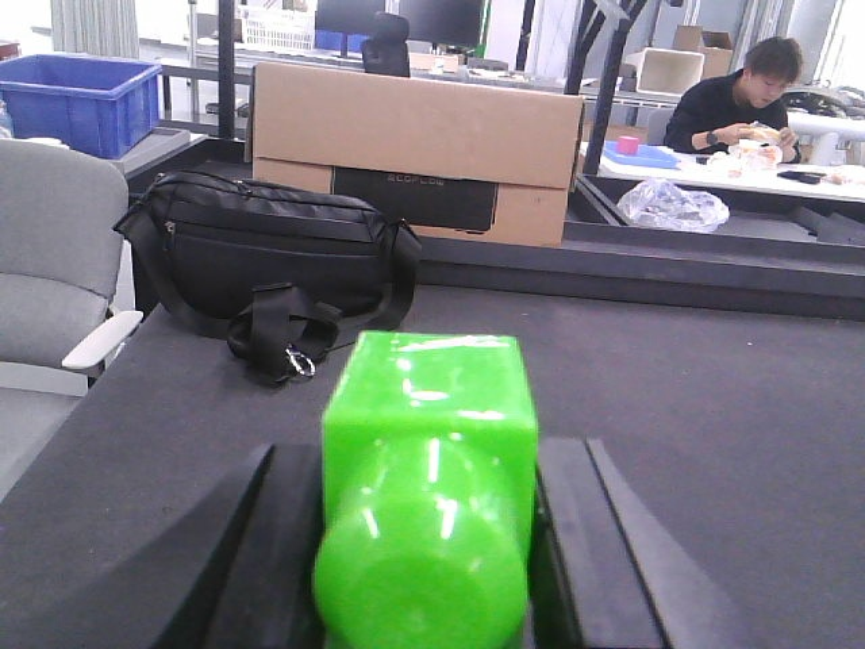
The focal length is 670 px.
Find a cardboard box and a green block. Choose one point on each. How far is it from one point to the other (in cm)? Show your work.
Cardboard box: pixel (469, 161), depth ~ 92.9 cm
Green block: pixel (430, 422), depth ~ 9.1 cm
Gap across the image ~ 21.4 cm
Depth gap = 92.9 - 9.1 = 83.8 cm
Distance = sqrt(gap across the image**2 + depth gap**2) = sqrt(21.4**2 + 83.8**2) = 86.5 cm
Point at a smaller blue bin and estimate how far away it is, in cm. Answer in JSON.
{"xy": [91, 102], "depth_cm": 138.8}
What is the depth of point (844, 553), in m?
0.552
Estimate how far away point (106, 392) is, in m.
0.663
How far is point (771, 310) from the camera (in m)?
1.012
